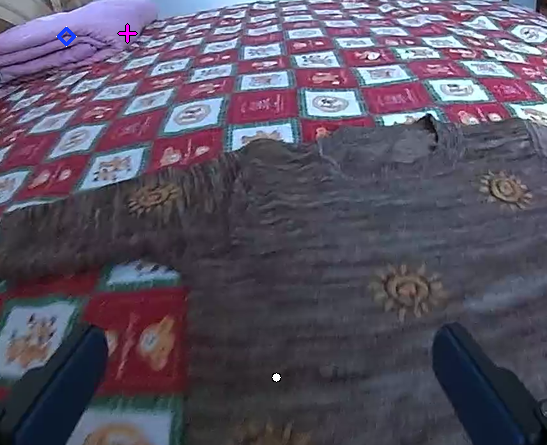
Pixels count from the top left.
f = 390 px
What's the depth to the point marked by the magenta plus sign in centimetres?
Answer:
95.3 centimetres
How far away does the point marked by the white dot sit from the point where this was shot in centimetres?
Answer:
23.0 centimetres
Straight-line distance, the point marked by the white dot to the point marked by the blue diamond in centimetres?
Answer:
102.3 centimetres
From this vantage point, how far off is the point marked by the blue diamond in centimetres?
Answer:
85.3 centimetres
